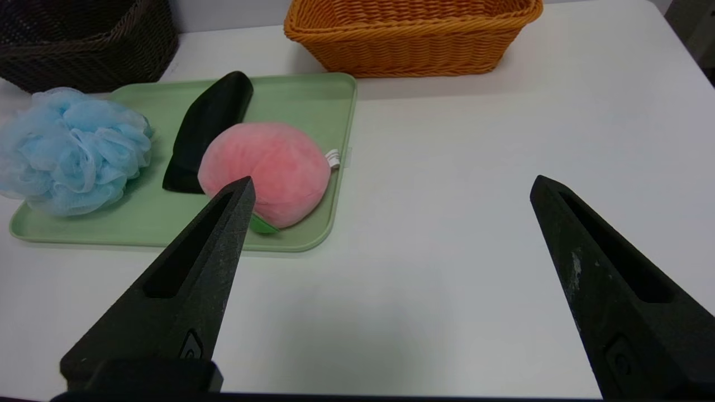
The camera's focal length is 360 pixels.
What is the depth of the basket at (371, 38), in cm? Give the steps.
Physical size ~ 25.1 cm
Edges: (289, 38), (514, 38)
Size in pixels = 514 - 289 = 225 px
Distance from the camera = focal length * physical size / size in pixels = 360 * 25.1 / 225 = 40.2 cm
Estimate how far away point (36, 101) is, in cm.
37.3
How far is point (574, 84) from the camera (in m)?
0.421
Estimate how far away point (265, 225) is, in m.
0.324
